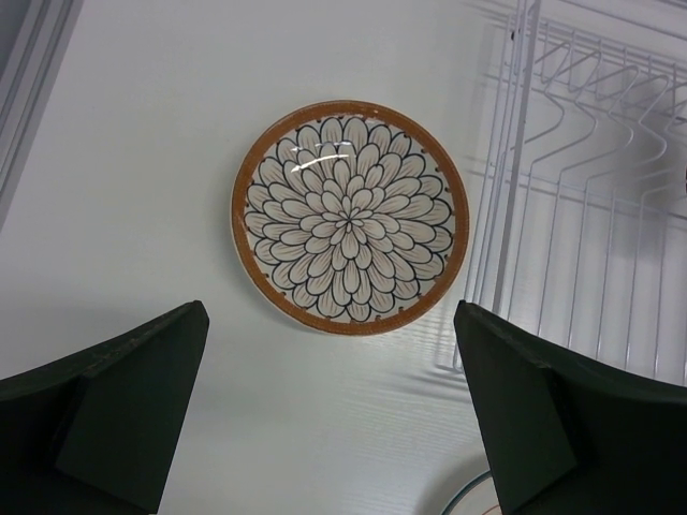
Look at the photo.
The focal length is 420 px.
Query: Gust hitting the dish rack at 578,258 on its outward-facing side: would it move right or left in the photo?
Result: Left
Query: If this picture were projected onto a translucent screen, which side would the dish rack at 578,258 be on for someone watching from behind it: right or left?
Result: Left
